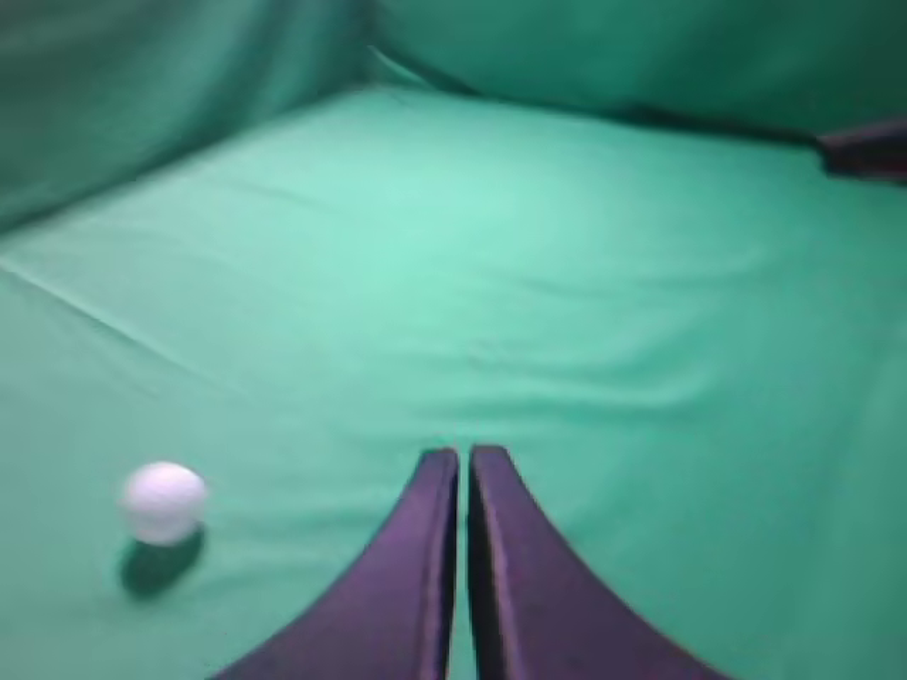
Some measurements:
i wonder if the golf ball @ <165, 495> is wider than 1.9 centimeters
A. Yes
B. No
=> A.
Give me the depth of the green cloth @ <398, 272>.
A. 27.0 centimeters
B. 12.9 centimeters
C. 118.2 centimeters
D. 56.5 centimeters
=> D.
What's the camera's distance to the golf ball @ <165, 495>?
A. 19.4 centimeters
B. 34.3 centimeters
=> B.
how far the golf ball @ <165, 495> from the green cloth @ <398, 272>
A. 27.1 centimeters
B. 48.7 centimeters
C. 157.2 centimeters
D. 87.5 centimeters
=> A.
